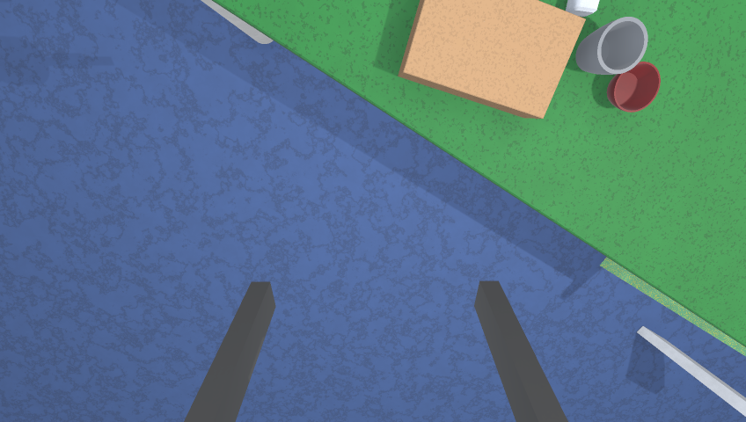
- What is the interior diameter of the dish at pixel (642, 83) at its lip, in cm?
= 5
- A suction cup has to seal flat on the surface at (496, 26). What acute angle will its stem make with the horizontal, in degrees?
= 90
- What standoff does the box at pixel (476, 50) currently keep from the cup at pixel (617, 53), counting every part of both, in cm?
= 2
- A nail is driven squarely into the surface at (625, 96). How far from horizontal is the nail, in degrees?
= 90
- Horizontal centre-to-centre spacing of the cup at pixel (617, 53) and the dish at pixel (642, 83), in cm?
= 6
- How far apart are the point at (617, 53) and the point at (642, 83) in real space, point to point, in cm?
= 6
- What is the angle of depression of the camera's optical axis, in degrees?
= 72
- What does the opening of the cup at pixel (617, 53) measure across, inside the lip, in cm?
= 5
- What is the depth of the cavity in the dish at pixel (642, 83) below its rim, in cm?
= 2
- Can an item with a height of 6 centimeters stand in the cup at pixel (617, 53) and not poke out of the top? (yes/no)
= No.
